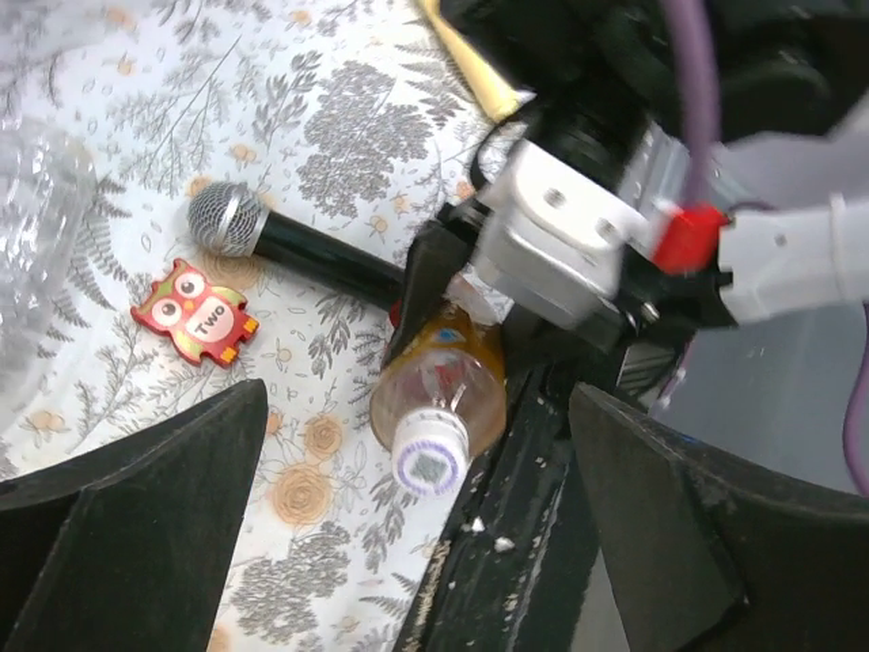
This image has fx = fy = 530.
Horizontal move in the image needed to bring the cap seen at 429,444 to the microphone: left.
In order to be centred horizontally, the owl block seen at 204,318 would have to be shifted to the right.
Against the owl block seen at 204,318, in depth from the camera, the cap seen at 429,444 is closer.
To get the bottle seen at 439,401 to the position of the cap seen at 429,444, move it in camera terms 0.4 cm left, 1.3 cm down and 2.8 cm back.
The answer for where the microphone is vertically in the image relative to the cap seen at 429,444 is up.
